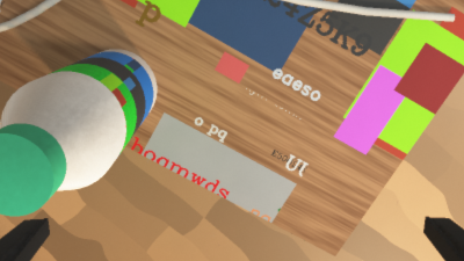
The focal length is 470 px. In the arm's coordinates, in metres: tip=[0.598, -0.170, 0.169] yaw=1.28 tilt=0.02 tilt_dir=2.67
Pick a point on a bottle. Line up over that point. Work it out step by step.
Bottle: at (62, 131)
Where the gripper would land: (234, 93)
Gap right in the image ≈ -0.066 m
Gap up in the image ≈ 0.014 m, after correcting for the viewing angle (in raw pixels, the point is below the landing spot)
Image right, in the arm's axes = (cos(yaw), sin(yaw)) = (cos(1.28), sin(1.28)) = (0.287, 0.958)
Image up, in the arm's axes = (-sin(yaw), cos(yaw)) = (-0.958, 0.287)
Move = gap right × image right + gap up × image up = -0.066 × (0.287, 0.958) + 0.014 × (-0.958, 0.287) = (-0.032, -0.059) m
Goal = tip + move = (0.598, -0.170) + (-0.032, -0.059) = (0.566, -0.229) m
Length of the move = √((-0.032)² + (-0.059)²) = 0.067 m
Lined up already (within 0.02 m)? 0.067 ≥ 0.02, so no
